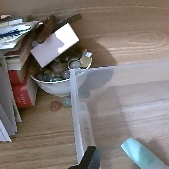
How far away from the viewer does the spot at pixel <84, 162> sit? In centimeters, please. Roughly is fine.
10 cm from the camera.
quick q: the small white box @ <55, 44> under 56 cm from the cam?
yes
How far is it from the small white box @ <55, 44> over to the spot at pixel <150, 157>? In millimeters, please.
About 208 mm apart.
